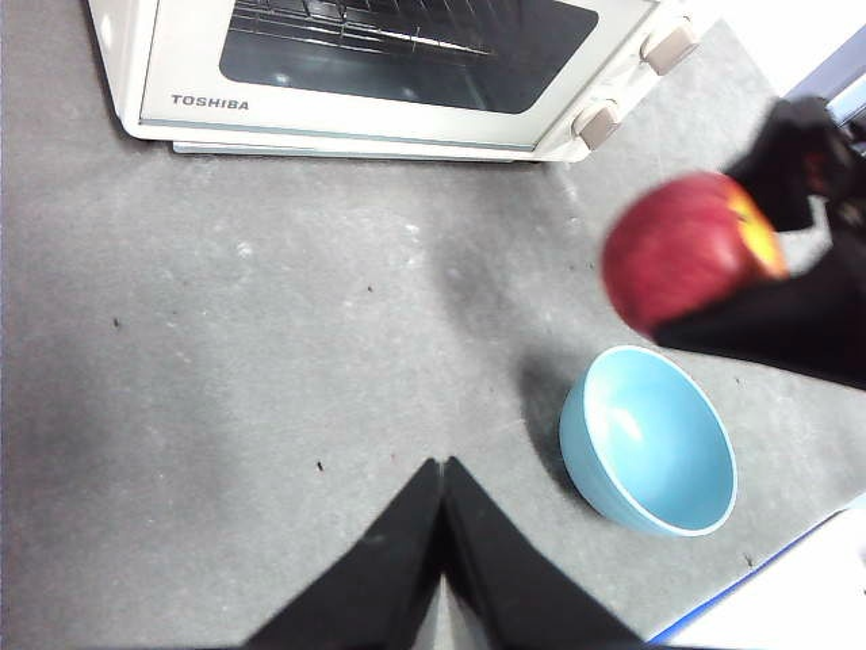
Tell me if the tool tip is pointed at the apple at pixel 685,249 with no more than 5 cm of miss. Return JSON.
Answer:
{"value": false}
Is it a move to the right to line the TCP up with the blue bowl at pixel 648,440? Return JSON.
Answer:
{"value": true}
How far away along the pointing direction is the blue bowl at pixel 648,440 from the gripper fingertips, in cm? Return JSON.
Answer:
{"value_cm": 27.1}
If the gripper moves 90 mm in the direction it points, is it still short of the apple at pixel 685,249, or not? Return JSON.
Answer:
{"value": true}
